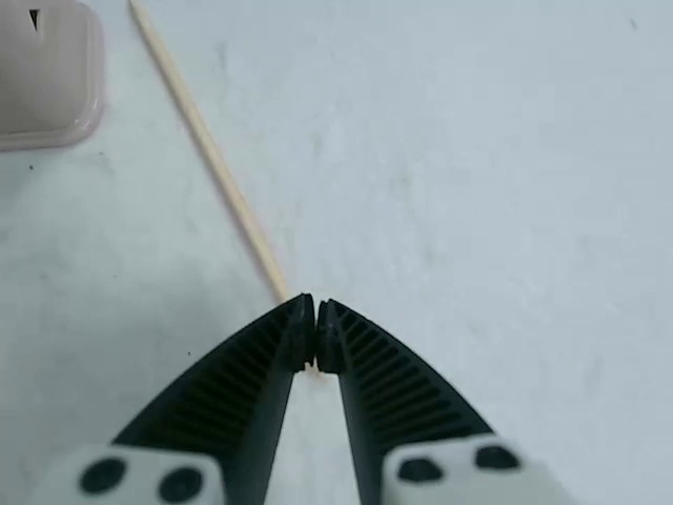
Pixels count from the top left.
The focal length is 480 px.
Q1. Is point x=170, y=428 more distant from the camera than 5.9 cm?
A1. yep

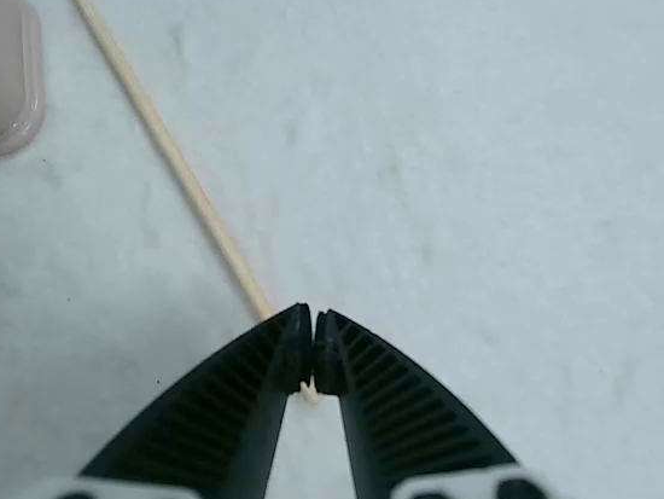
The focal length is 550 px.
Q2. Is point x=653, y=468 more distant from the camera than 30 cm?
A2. nope

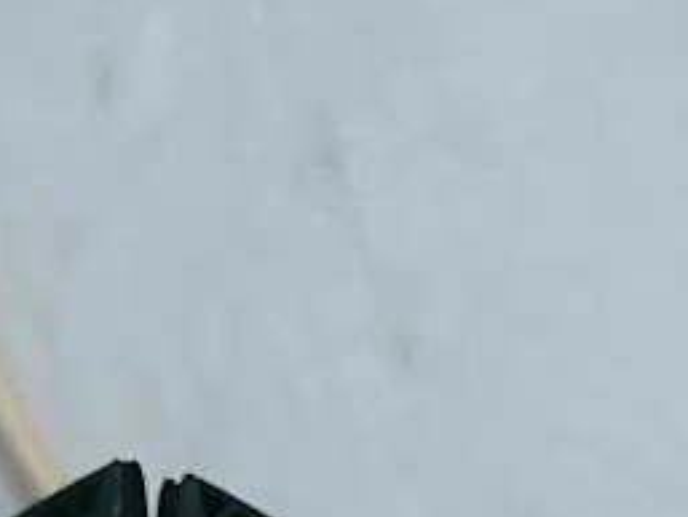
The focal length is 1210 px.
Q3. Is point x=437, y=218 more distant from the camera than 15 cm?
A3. yep

